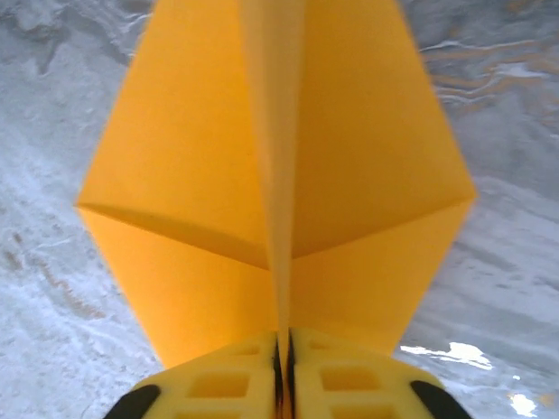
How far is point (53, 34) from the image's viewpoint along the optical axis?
0.387 ft

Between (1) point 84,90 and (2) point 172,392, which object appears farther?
(1) point 84,90

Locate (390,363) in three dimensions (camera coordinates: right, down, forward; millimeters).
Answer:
(22, 31, 69)

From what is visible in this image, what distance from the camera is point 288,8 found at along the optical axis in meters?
0.088

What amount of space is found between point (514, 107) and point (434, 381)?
0.072 meters

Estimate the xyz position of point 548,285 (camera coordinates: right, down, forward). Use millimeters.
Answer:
(73, 21, 94)

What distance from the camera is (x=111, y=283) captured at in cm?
12.7

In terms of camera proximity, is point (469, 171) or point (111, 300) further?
point (111, 300)

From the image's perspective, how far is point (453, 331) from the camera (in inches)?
4.01

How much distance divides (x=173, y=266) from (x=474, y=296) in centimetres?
8.4

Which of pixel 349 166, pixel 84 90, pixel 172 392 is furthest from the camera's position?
pixel 84 90

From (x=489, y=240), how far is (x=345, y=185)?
4.4cm

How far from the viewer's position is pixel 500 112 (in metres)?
0.091

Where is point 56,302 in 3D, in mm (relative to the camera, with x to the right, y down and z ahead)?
(-86, 36, 134)

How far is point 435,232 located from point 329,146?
0.035 metres

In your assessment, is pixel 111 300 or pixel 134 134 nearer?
pixel 134 134

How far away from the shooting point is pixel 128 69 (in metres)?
0.114

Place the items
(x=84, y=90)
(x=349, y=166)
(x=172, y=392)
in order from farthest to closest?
(x=84, y=90) > (x=349, y=166) > (x=172, y=392)

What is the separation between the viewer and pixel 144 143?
0.298 feet

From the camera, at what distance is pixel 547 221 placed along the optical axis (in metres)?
0.092

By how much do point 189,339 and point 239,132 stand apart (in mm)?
60

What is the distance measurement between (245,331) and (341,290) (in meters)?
0.029

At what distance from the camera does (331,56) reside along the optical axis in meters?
0.088
